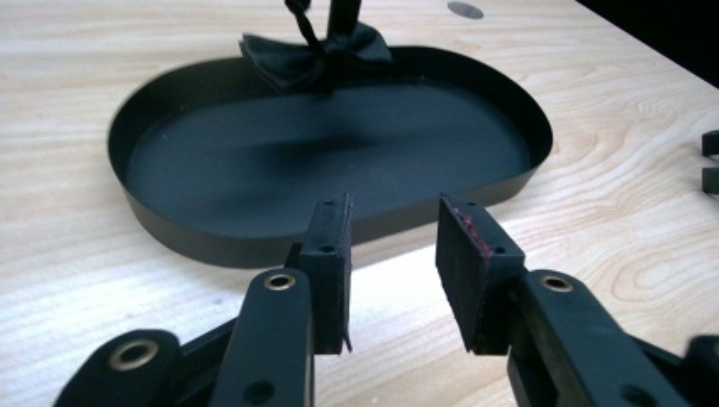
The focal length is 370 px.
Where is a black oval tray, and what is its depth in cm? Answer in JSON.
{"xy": [233, 151], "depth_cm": 23.9}
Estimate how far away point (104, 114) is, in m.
0.24
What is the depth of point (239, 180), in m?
0.23
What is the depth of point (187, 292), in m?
0.18
